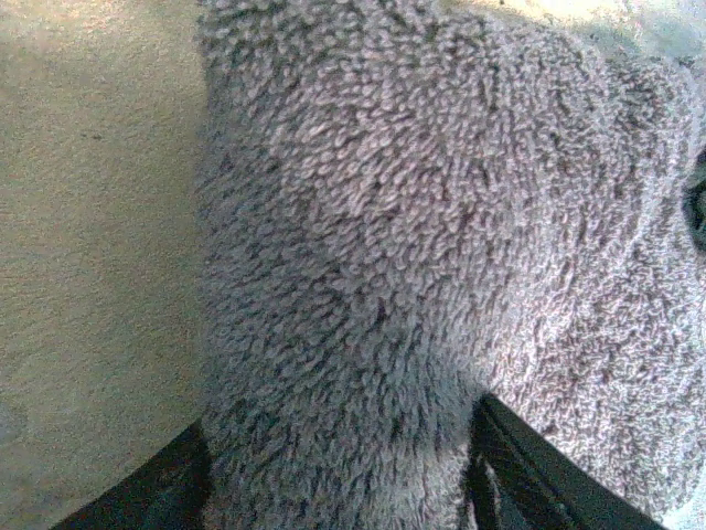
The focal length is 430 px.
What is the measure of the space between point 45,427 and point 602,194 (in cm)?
12.0

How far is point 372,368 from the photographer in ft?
0.224

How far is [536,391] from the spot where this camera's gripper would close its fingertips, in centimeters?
4.1

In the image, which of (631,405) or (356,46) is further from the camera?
(631,405)

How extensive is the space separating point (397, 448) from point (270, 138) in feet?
0.175

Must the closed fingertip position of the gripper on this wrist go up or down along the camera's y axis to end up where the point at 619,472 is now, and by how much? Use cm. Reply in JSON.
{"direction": "down", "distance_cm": 2.0}

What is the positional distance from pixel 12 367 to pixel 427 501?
0.245 ft

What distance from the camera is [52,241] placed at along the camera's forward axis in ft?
0.249

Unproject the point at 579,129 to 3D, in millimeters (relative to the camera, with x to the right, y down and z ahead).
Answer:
(47, -28, 88)

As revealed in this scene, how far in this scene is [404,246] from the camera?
2.82 inches

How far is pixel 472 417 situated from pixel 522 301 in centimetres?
2.6

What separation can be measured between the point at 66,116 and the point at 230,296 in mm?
45

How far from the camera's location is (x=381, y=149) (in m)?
0.070

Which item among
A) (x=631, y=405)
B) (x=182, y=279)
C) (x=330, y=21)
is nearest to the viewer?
(x=330, y=21)

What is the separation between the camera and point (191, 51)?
87 millimetres

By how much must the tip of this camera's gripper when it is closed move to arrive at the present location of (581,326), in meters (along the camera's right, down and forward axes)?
(0.054, -0.019, 0.007)

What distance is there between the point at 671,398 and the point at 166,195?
138 millimetres

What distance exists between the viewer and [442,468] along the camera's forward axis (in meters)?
0.076

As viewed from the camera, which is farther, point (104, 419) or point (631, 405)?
point (631, 405)

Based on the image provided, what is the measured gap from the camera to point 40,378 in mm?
76

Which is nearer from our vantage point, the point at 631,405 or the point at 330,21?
the point at 330,21

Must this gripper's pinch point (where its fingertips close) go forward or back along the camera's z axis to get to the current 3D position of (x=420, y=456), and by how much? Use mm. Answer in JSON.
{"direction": "back", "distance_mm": 24}

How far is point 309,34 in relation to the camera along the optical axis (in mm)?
68

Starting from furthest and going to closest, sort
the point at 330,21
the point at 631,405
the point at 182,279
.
the point at 631,405 > the point at 182,279 > the point at 330,21

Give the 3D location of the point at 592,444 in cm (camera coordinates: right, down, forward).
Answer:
(5.9, 4.4, 10.5)

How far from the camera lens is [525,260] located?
0.085 metres

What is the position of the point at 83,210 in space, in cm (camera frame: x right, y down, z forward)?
(-5.0, -1.0, 7.8)
